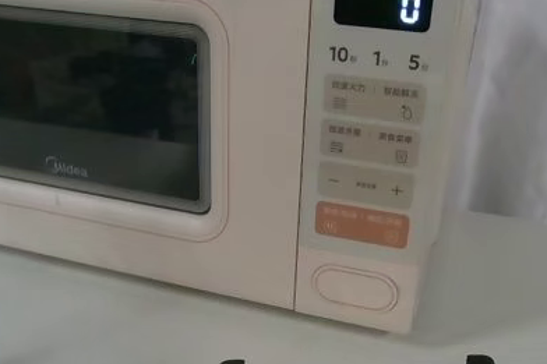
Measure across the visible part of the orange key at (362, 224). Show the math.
Physical size ≈ 5.7 cm
Endpoints: (316, 217), (407, 232)
Size in the image = √((407 - 316)² + (232 - 217)²) = 92 px
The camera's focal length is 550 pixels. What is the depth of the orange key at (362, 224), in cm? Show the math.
Distance from the camera = focal length × physical size / size in the image = 550 × 5.7 / 92 = 34.1 cm
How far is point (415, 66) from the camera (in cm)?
30.1
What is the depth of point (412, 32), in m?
0.295
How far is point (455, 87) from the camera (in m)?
0.317
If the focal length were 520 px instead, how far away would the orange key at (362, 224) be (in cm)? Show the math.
Distance from the camera = focal length × physical size / size in the image = 520 × 5.7 / 92 = 32.2 cm
